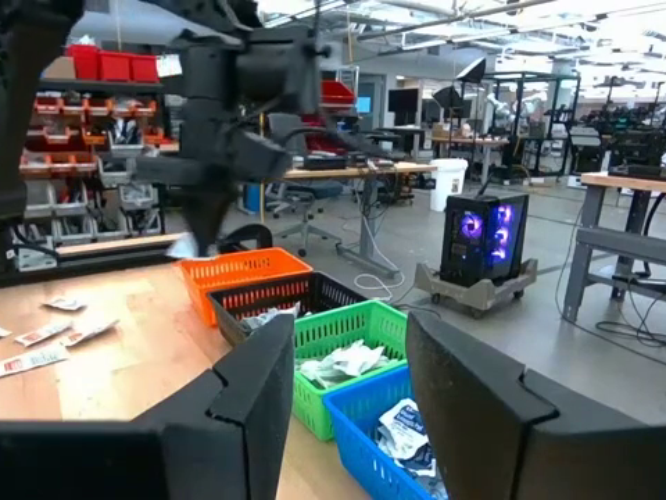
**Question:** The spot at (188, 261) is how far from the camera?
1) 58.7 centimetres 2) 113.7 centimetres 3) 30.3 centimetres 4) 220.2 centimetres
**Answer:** 1

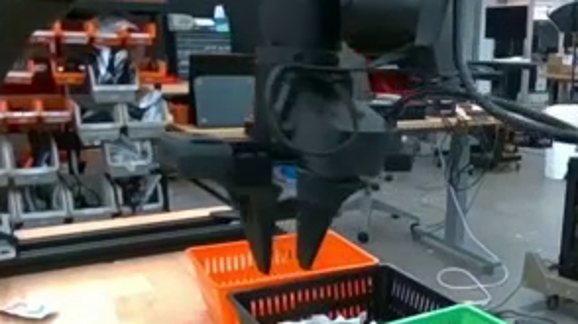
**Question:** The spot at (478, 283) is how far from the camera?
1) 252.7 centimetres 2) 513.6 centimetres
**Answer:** 1

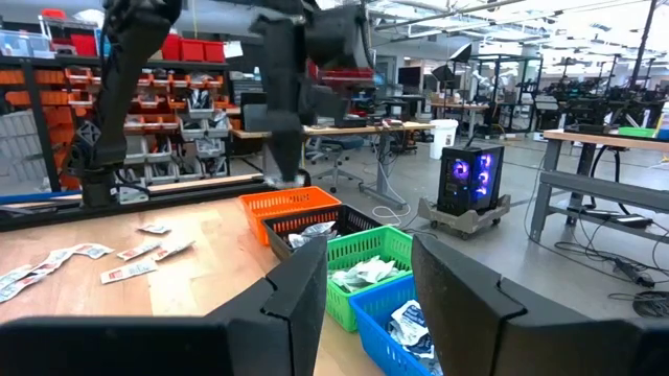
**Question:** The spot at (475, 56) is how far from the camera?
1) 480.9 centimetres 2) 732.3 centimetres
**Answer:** 1

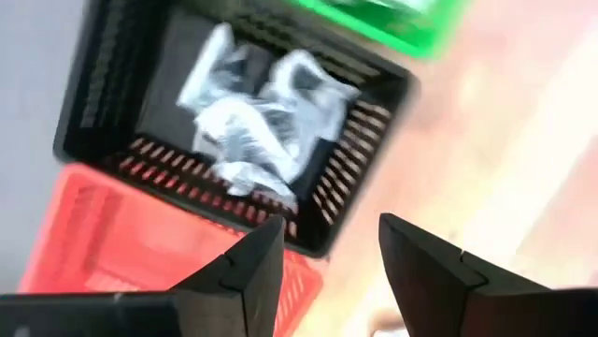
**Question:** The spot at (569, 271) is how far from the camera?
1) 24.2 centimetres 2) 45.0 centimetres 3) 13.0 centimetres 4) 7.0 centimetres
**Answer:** 1

